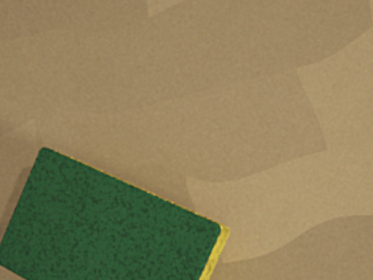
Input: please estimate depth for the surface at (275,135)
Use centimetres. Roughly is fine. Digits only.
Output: 26
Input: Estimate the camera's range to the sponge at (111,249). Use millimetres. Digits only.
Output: 235
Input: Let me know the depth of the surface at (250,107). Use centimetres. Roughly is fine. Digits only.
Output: 26
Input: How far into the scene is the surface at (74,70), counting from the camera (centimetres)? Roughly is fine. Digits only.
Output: 29
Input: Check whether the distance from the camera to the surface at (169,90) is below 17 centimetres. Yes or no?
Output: No.
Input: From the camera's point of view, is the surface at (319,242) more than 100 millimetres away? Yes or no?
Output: Yes.
